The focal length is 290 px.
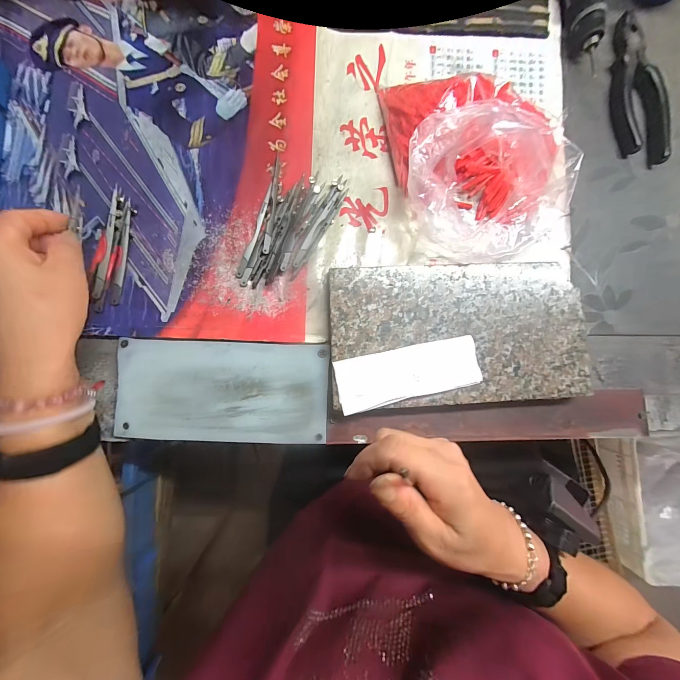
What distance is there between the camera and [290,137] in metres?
0.313

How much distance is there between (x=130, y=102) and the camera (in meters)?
0.309

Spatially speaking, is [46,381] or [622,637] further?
[622,637]

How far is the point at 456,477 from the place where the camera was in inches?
6.97

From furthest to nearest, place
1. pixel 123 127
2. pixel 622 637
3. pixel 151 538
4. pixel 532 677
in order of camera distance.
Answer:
pixel 151 538
pixel 123 127
pixel 622 637
pixel 532 677

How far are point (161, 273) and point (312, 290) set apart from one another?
0.152m

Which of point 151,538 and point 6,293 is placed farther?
point 151,538

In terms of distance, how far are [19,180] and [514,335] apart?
514 millimetres

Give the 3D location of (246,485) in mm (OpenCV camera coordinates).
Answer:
(-268, 419, 841)

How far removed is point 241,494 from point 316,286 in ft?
2.530

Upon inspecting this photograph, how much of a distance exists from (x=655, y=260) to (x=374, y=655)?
1.497 feet

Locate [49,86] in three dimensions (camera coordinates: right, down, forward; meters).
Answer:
(-0.304, -0.266, 0.307)

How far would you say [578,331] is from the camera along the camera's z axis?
0.912ft

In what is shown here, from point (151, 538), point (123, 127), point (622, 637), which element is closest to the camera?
point (622, 637)

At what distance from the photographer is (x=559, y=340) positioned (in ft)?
0.911

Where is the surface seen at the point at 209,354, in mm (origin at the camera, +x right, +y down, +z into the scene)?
(-125, 14, 281)

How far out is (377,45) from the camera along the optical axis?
0.324m

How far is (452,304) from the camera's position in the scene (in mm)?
278

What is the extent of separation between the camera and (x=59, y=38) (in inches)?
12.10

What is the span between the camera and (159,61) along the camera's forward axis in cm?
31.4

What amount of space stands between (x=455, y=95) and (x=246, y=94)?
0.214m

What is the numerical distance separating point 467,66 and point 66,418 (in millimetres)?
513

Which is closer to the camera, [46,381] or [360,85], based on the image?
[46,381]
